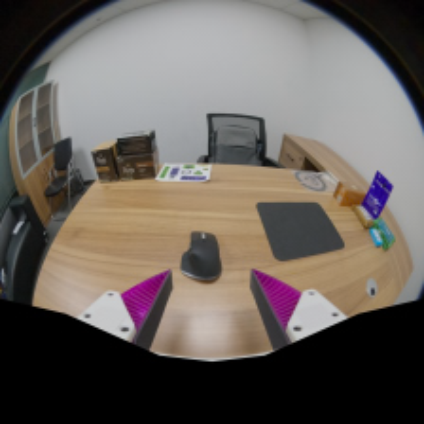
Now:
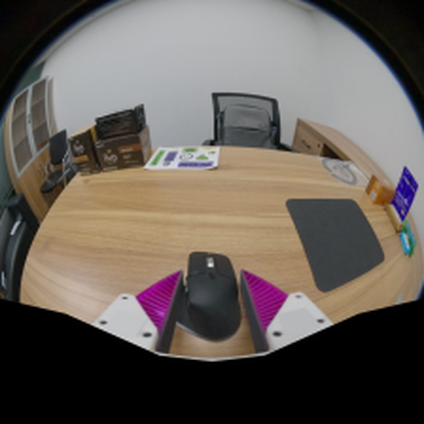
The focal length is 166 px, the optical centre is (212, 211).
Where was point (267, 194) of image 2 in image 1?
[244, 199]
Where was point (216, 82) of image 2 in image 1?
[211, 100]
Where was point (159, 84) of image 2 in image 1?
[160, 100]
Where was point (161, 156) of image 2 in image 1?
[167, 170]
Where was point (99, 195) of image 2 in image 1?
[121, 198]
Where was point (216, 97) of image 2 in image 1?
[211, 118]
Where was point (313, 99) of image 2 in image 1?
[300, 114]
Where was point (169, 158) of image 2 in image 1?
[173, 172]
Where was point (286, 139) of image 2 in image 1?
[272, 154]
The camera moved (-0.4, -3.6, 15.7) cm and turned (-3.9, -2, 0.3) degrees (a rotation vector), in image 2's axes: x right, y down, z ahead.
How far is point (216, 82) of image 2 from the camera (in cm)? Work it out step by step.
Match in image 1: (211, 100)
Lens distortion: too large to triangulate
Depth ≈ 112.7 cm
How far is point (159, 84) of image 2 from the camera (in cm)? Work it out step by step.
Match in image 1: (160, 100)
Lens distortion: too large to triangulate
Depth ≈ 111.2 cm
